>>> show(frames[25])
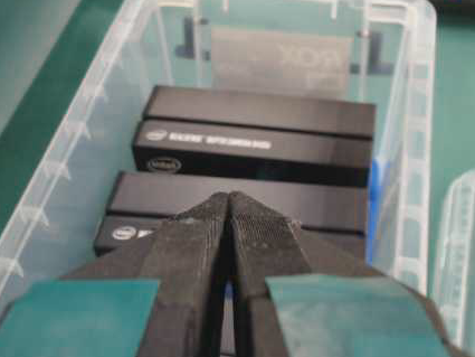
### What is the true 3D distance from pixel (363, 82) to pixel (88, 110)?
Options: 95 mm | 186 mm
186 mm

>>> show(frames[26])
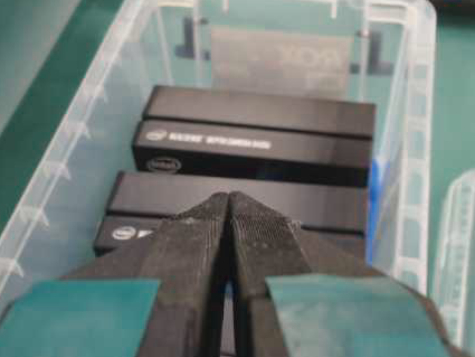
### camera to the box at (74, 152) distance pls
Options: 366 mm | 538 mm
366 mm

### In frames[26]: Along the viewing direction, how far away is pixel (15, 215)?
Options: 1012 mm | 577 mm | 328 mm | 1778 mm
328 mm

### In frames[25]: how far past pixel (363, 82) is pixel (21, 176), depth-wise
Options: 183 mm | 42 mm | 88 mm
88 mm

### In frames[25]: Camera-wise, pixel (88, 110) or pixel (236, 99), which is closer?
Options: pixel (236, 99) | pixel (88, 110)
pixel (88, 110)

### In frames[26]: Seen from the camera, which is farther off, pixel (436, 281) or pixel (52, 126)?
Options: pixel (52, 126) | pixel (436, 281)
pixel (52, 126)

